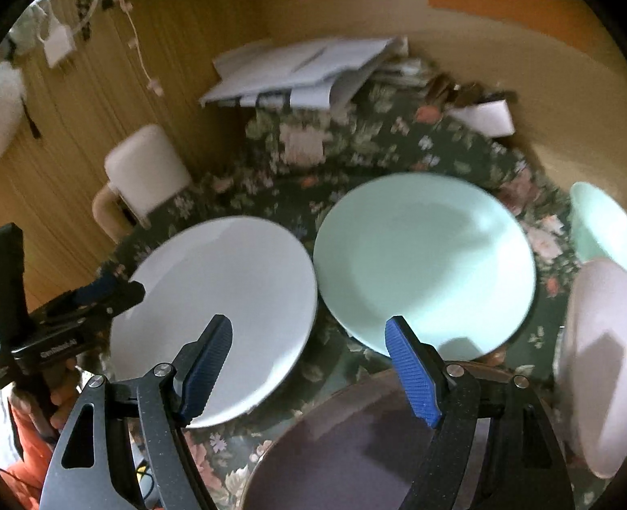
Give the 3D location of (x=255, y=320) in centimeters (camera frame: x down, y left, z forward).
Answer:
(4.7, 4.2, 17.5)

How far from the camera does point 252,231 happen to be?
0.22 m

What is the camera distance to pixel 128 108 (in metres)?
0.19

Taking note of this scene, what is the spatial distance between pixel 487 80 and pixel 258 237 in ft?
0.99

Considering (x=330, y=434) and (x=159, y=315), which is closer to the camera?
(x=330, y=434)

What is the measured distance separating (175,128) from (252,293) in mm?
230

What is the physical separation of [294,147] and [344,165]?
5.3 cm

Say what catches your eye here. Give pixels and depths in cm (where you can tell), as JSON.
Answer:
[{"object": "mint bowl", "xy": [597, 227]}, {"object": "floral cloth", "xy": [395, 150], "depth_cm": 19.7}, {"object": "white plate", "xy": [216, 308]}, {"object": "dark plate", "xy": [354, 455], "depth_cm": 10.4}, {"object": "pale pink bowl", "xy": [597, 360]}, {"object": "mint plate", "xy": [428, 263], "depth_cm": 17.8}]

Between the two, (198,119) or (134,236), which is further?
(198,119)

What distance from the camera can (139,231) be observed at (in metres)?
0.21

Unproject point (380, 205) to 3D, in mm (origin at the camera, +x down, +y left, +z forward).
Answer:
(-46, -61, 221)

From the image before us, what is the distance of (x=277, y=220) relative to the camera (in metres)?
0.24

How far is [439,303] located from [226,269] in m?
0.17

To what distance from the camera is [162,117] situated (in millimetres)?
229

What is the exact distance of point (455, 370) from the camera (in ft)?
0.23

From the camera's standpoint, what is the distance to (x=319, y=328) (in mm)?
164

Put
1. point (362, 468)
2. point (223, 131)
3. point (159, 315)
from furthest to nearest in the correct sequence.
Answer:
point (223, 131) > point (159, 315) > point (362, 468)

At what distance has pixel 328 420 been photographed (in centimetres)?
11.1
